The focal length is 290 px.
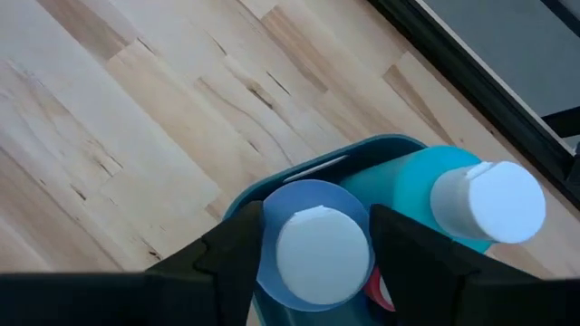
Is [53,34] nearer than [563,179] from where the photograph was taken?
Yes

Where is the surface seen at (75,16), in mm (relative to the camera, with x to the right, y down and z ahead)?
(-185, -127, 250)

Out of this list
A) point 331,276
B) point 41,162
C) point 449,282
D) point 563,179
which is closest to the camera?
point 449,282

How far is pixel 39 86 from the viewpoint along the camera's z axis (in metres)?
0.24

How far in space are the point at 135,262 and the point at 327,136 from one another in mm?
189

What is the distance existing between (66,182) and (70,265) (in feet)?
0.21

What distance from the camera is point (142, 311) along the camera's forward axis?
0.118ft

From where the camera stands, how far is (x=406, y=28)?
0.917ft

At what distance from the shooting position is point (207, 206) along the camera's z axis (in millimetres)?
243

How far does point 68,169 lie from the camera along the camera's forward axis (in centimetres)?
23.3

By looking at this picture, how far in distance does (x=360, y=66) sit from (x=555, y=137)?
0.640 ft

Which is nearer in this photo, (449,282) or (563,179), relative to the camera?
(449,282)

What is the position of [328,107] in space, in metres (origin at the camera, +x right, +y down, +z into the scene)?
(0.035, -0.052, 0.267)

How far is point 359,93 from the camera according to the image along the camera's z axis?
273 mm

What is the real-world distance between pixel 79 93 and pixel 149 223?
0.404 feet

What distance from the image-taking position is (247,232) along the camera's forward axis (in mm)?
81

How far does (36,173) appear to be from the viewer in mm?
230

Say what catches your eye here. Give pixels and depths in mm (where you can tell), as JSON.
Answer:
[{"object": "teal tub", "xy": [271, 185]}, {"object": "mostly hidden blue bottle", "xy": [312, 244], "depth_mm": 90}]
